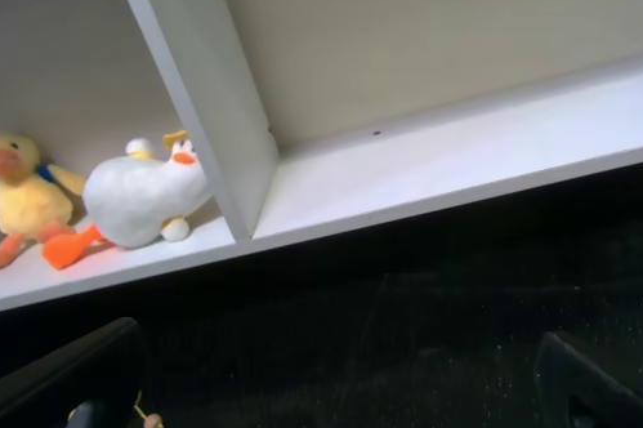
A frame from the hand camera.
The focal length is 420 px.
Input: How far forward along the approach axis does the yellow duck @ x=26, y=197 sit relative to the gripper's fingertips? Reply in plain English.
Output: Measured along the approach axis, the fingertips are short of the yellow duck @ x=26, y=197 by 285 millimeters.
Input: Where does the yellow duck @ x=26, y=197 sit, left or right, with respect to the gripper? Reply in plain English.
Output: The side of the gripper that the yellow duck @ x=26, y=197 is on is the left.
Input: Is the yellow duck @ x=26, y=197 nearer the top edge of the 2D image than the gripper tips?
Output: Yes.
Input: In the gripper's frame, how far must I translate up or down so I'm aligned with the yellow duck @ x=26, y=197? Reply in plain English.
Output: The gripper's vertical error to the yellow duck @ x=26, y=197, expressed in its own frame, is 118 millimeters down.
